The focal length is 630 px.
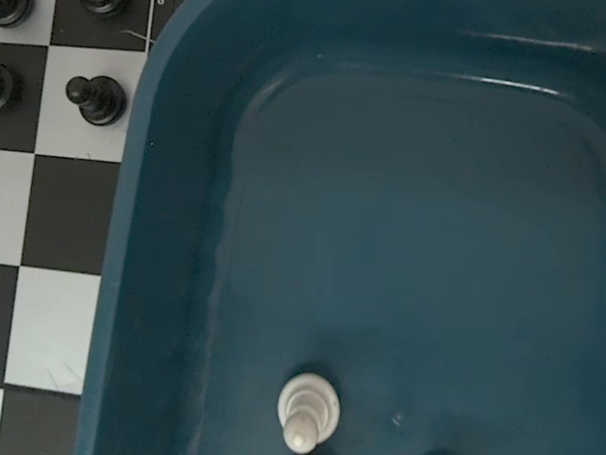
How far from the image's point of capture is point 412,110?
0.699 ft

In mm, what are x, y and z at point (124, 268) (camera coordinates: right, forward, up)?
(-45, 160, -9)

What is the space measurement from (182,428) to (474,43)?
0.492 feet

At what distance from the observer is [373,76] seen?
0.701 feet

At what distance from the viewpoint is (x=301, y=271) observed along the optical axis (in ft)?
0.713

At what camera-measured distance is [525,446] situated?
0.212m

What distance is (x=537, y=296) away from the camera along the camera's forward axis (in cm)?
21.1

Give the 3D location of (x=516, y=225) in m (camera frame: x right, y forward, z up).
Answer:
(0.069, 0.211, 0.002)

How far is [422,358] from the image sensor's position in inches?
8.45

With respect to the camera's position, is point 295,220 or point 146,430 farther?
point 295,220

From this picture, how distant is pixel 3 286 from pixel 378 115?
0.137 meters

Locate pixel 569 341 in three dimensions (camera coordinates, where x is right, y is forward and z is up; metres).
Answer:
(0.083, 0.210, -0.032)

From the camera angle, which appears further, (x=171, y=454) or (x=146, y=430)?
(x=171, y=454)

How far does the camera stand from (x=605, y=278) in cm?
20.9

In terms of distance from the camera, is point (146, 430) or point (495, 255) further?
point (495, 255)

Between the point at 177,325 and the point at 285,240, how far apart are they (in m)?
0.044

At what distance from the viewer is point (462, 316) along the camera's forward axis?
0.213m

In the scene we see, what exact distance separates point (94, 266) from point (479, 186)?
0.423 ft

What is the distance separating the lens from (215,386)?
0.220m

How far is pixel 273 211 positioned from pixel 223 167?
22 mm

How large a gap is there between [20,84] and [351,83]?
11.5cm
